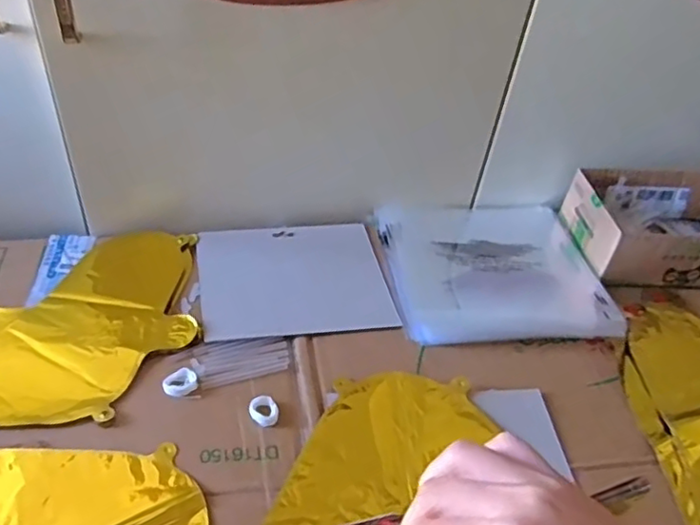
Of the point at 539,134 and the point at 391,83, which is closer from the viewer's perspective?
the point at 391,83

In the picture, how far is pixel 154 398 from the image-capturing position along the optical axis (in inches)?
20.83

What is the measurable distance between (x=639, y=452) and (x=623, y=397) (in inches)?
2.30

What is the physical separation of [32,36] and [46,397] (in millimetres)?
338

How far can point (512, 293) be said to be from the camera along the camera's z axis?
26.92 inches

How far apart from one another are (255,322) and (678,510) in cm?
39.2

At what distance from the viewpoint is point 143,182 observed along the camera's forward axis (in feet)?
2.29

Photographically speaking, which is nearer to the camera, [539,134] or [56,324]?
[56,324]

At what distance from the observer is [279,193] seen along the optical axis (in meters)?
0.75

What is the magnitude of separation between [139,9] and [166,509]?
45.3 centimetres

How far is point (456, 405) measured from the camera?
0.55m

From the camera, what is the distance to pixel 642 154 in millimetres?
863

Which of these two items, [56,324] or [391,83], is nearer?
[56,324]

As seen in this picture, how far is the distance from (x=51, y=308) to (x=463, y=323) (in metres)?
0.41

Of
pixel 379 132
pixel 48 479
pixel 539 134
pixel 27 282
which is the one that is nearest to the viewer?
pixel 48 479

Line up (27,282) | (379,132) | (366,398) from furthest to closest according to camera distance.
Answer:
(379,132) > (27,282) > (366,398)

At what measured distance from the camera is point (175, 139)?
0.69 meters

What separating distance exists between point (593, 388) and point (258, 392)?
0.32 meters

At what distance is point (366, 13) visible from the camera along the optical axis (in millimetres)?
630

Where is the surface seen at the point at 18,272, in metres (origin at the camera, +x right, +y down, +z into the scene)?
(-0.358, 0.011, 0.632)

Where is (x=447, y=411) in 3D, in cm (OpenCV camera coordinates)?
(8.2, 13.1, 54.7)

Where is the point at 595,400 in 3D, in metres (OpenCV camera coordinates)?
(0.223, 0.129, 0.594)

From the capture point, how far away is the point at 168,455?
1.611ft
